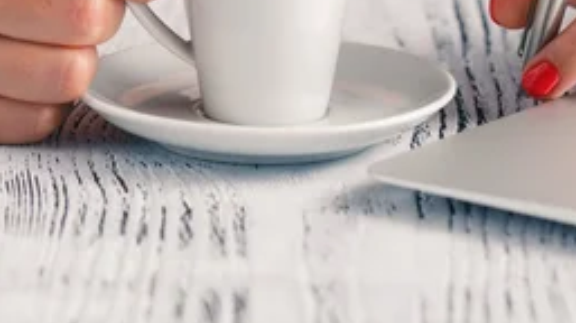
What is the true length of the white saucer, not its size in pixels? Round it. approximately 0.11 meters
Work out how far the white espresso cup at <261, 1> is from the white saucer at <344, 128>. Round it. approximately 0.05 meters
